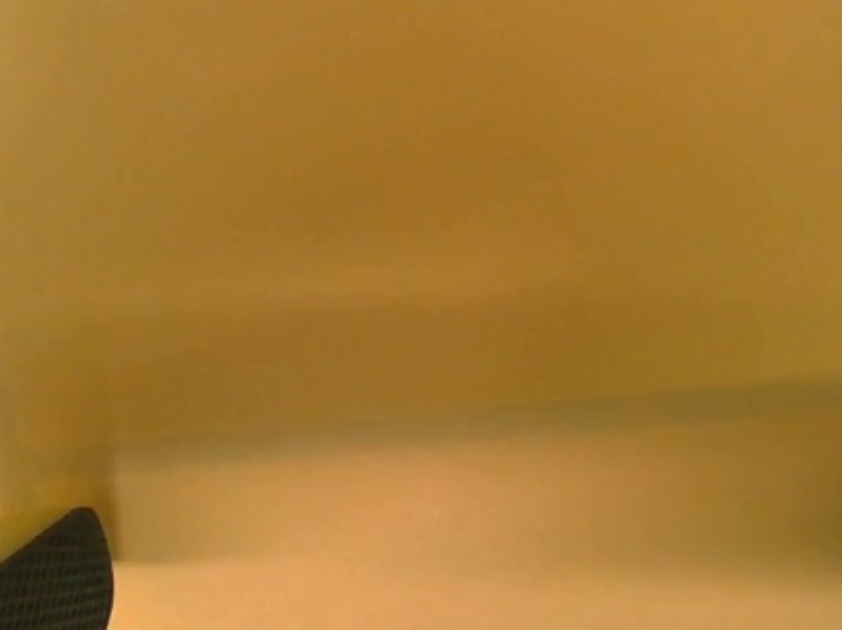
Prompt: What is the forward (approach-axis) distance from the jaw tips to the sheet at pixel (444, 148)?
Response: 1.3 cm

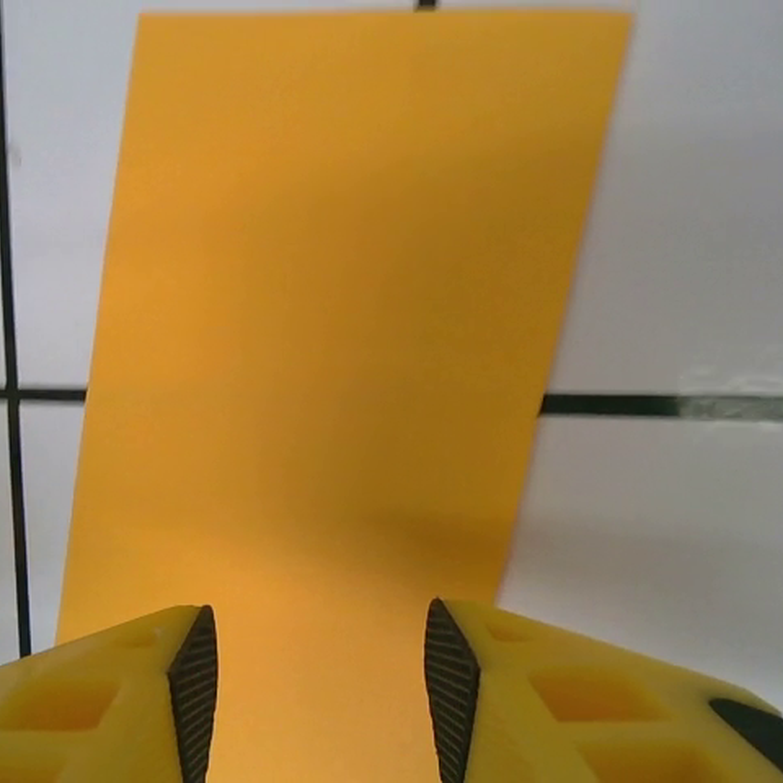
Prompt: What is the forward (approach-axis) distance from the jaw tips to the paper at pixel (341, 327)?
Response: 4.8 cm

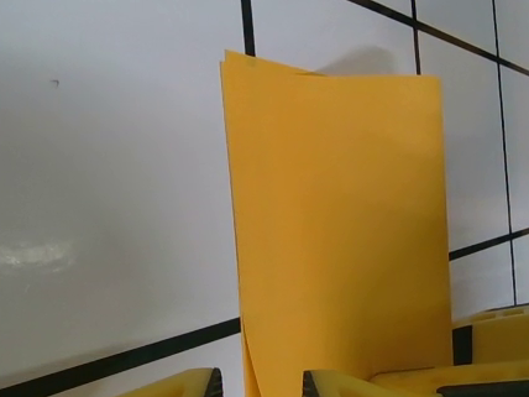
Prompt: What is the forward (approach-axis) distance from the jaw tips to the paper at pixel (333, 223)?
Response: 6.9 cm

